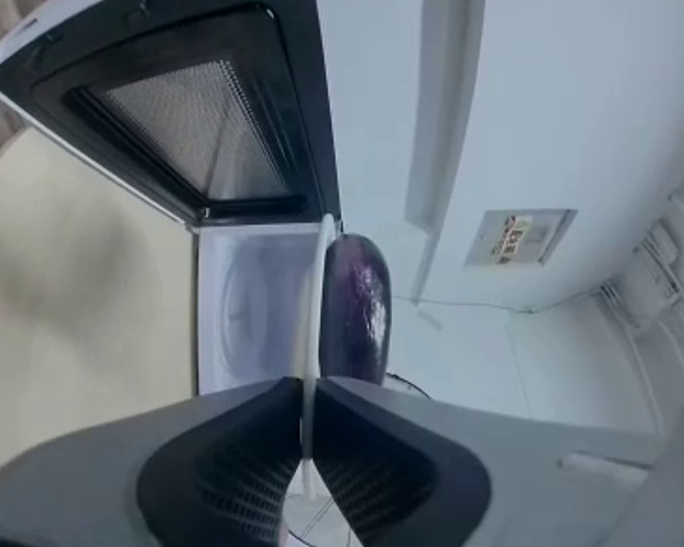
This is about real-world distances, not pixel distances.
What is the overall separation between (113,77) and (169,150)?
0.112 m

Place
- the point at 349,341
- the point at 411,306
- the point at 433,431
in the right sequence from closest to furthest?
the point at 433,431 → the point at 349,341 → the point at 411,306

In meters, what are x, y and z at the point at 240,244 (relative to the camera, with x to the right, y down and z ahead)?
(-0.173, -0.049, 0.463)

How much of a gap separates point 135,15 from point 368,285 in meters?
0.189

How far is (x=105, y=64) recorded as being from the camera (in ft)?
0.359

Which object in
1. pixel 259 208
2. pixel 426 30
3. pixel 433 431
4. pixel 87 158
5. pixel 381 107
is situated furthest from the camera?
pixel 381 107

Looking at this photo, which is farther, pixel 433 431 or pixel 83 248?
pixel 83 248

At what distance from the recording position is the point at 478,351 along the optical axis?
188.5cm

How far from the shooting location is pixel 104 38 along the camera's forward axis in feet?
0.296

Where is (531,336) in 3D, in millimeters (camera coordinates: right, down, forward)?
(1396, 480, 1927)

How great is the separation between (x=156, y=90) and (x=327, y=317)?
195 millimetres

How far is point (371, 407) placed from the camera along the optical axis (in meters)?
0.086

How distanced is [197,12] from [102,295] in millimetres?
303

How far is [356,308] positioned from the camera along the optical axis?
149 mm

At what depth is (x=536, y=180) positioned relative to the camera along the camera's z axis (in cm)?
115.4

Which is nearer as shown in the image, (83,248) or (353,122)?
(83,248)

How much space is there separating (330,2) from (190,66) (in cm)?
97.5

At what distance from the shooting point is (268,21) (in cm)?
10.6

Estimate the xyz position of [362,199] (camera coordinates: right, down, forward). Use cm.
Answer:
(11.1, -38.2, 143.4)

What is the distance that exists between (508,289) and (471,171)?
1.116 m

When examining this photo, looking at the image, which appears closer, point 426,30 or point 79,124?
point 79,124

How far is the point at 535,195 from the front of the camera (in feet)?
4.010

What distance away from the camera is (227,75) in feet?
0.476
